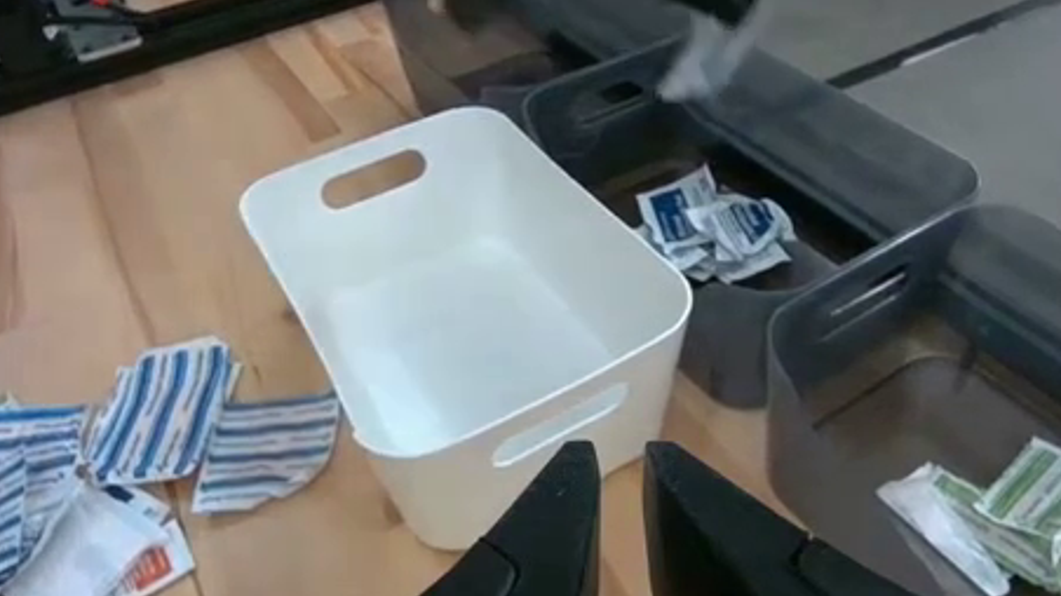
required jaw opening for the blue-striped packet at (273, 439) (cm): 5.9
